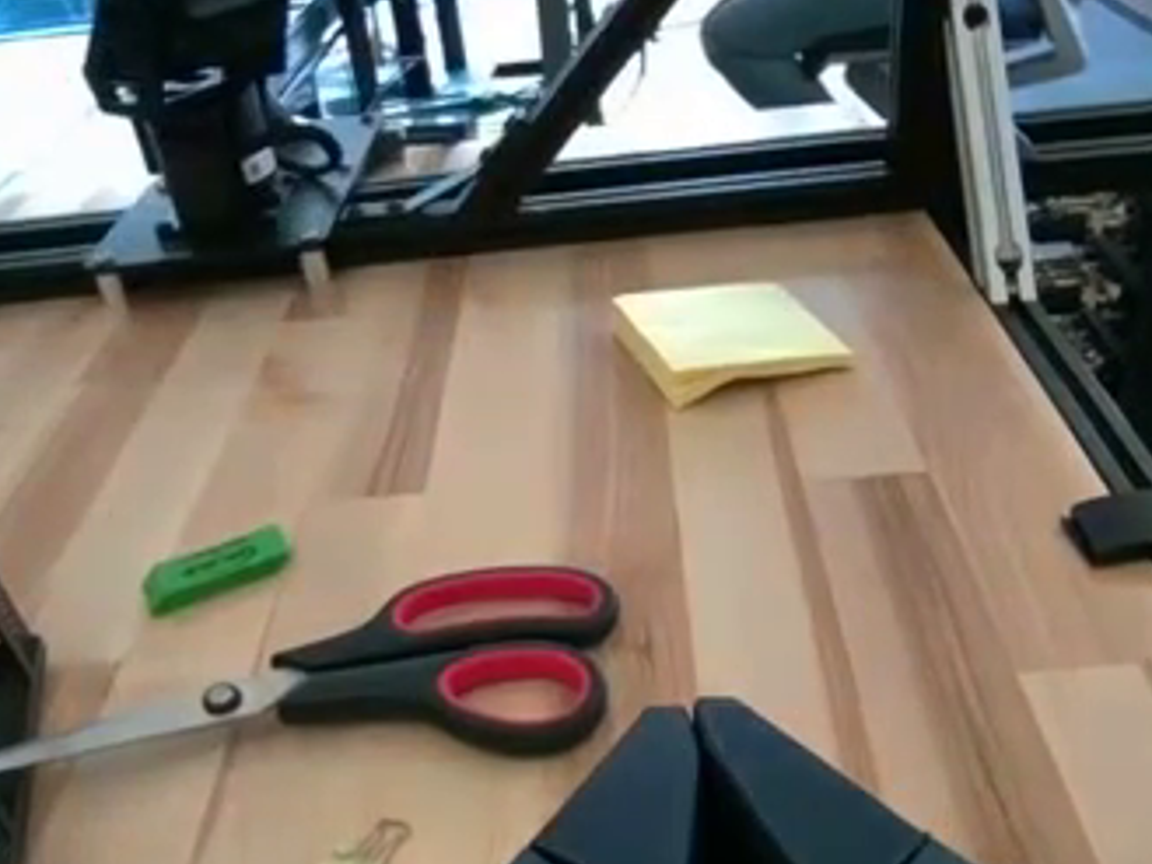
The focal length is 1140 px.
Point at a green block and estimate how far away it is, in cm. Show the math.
Pixel: (183, 582)
Edges: (144, 596), (285, 542)
Apparent size = sqrt((285 - 144)**2 + (596 - 542)**2) = 151 px
Actual size ~ 4.8 cm
Depth = focal length * actual size / apparent size = 1140 * 4.8 / 151 = 36.2 cm
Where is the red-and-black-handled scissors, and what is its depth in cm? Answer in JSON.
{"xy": [488, 627], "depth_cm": 33.7}
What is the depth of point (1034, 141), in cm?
57.9
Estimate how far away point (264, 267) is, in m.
0.58
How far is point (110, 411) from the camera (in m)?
0.49
